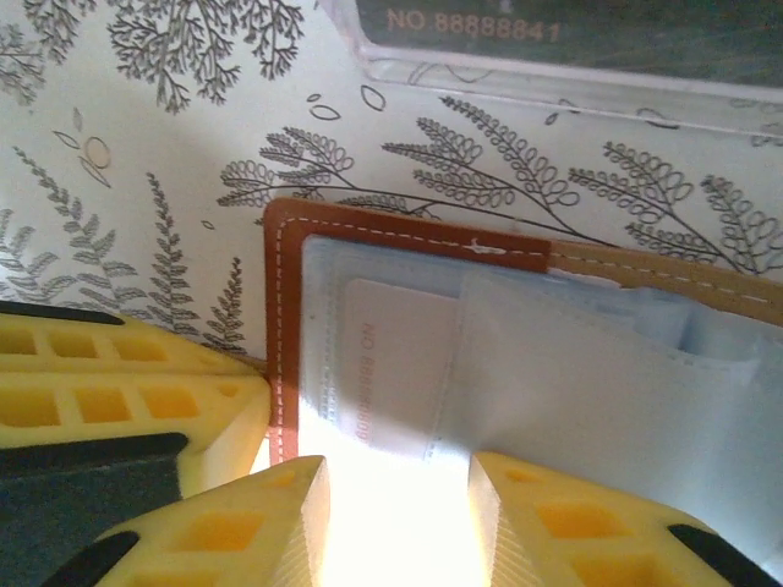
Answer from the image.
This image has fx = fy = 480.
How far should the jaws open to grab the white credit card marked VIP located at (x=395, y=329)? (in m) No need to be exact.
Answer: 0.02 m
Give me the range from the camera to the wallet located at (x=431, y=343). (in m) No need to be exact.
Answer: 0.09 m
